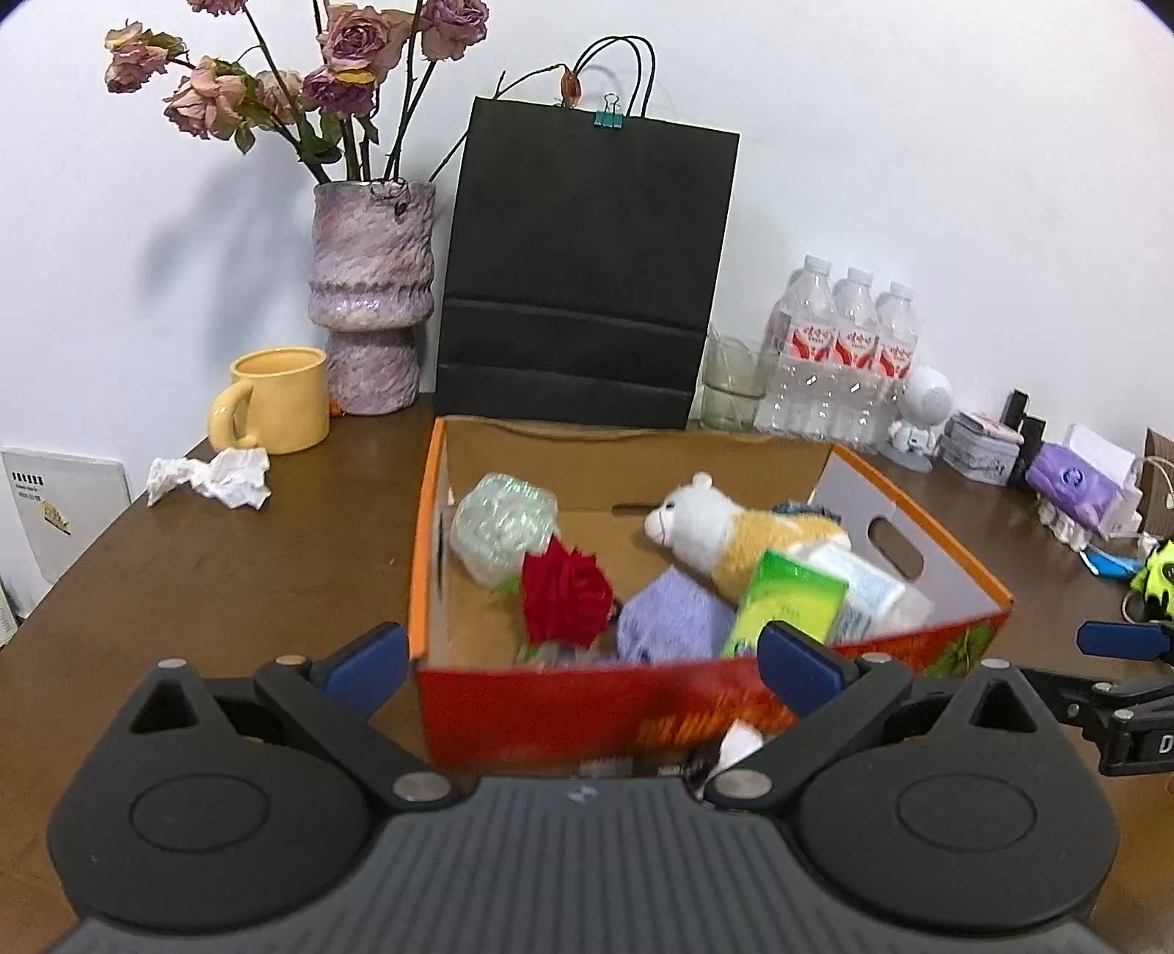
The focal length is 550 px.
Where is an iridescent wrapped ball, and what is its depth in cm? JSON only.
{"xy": [503, 525], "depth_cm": 30.4}
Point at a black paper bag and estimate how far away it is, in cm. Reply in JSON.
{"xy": [588, 279], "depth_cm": 48.5}
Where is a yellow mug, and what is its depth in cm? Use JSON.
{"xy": [276, 401], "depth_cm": 41.8}
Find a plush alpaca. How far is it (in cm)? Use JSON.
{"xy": [727, 533], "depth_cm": 32.6}
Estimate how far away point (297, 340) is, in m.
0.60
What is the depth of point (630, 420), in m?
0.55
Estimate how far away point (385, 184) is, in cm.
42.1
